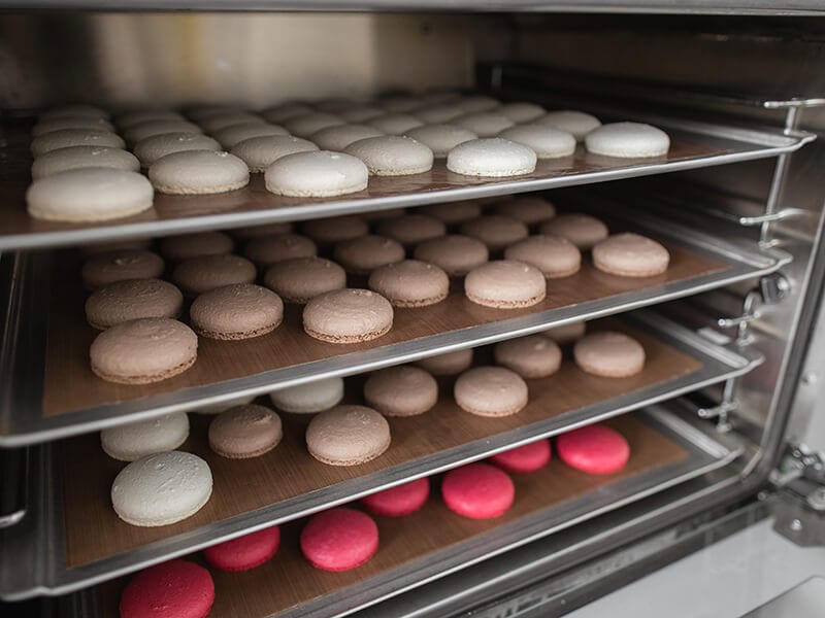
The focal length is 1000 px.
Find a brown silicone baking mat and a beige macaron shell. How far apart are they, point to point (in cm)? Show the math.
Brown silicone baking mat: pixel (290, 336), depth ~ 50.3 cm
Beige macaron shell: pixel (132, 302), depth ~ 49.7 cm
Offset across the image ~ 7.9 cm
Depth offset = 50.3 - 49.7 = 0.6 cm
Total distance = sqrt(offset across the image**2 + depth offset**2) = sqrt(7.9**2 + 0.6**2) = 7.9 cm
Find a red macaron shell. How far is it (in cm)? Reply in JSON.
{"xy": [339, 539], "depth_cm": 51.7}
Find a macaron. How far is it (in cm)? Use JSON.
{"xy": [89, 195], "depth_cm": 40.6}
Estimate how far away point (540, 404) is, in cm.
57.4
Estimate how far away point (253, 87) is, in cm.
64.2
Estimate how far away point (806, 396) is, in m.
0.59
